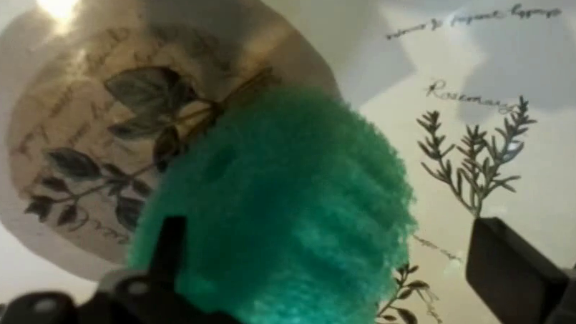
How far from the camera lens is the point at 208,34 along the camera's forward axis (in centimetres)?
18.1

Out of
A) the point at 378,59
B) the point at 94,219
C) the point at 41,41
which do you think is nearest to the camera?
the point at 41,41

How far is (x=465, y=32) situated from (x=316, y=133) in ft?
0.193

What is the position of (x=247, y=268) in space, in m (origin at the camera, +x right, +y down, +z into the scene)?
(-0.012, 0.031, 0.150)

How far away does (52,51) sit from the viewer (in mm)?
175

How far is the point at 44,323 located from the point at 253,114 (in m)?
0.105

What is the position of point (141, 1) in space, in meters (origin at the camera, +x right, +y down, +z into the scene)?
(-0.049, -0.053, 0.171)

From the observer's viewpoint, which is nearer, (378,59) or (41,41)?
(41,41)

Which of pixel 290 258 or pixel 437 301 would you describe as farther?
pixel 437 301

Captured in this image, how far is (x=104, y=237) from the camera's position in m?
0.226

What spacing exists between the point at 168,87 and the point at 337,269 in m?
0.089

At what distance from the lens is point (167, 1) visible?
0.565 ft

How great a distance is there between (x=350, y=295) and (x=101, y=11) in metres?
0.121

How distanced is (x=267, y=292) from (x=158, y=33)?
9.5cm

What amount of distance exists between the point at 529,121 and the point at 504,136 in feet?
0.037

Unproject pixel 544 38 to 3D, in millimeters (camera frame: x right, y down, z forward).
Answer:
(75, -37, 166)

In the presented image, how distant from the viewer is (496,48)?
0.584 ft

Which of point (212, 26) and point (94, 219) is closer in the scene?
point (212, 26)

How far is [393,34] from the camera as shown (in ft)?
0.614

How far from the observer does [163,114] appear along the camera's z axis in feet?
0.645

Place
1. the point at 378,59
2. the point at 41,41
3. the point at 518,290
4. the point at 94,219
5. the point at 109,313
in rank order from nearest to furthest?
the point at 109,313 < the point at 518,290 < the point at 41,41 < the point at 378,59 < the point at 94,219

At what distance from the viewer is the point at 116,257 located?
23.4cm

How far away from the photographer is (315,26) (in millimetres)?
185
